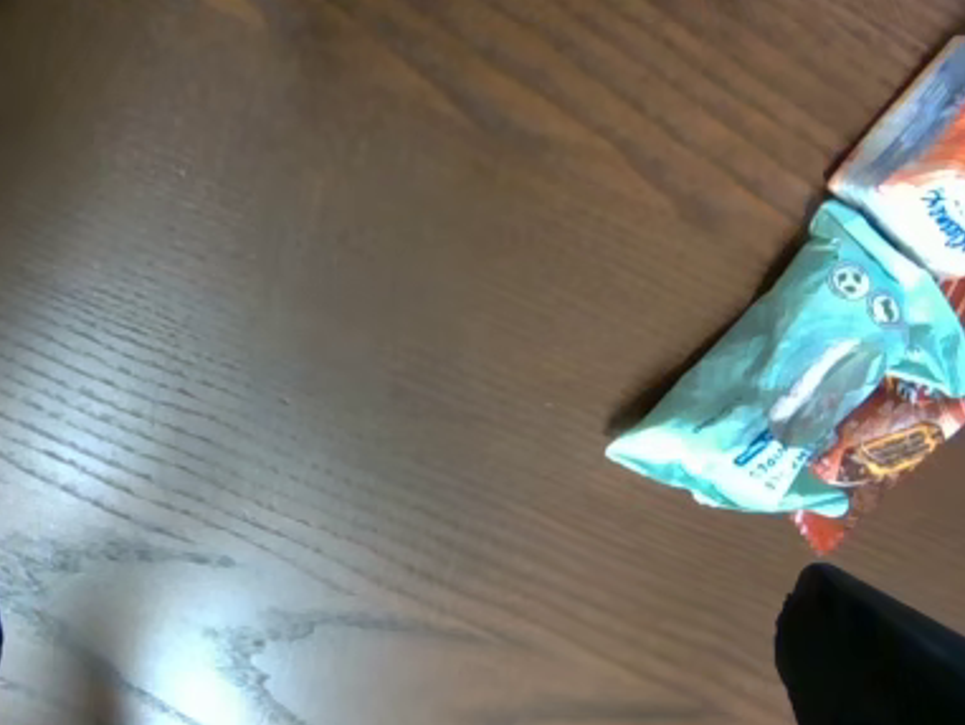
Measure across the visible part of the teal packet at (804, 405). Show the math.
Real size ≈ 11.1 cm
Opposite edges: (716, 506), (924, 270)
Size in pixels = √((924 − 716)² + (506 − 270)²) = 315 px
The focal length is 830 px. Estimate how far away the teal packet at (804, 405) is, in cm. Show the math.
Distance from the camera = focal length × real size / size in pixels = 830 × 11.1 / 315 = 29.2 cm
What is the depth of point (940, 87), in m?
0.292
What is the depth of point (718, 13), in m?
0.291
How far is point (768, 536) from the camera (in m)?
0.338
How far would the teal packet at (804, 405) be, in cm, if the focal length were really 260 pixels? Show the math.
Distance from the camera = focal length × real size / size in pixels = 260 × 11.1 / 315 = 9.2 cm
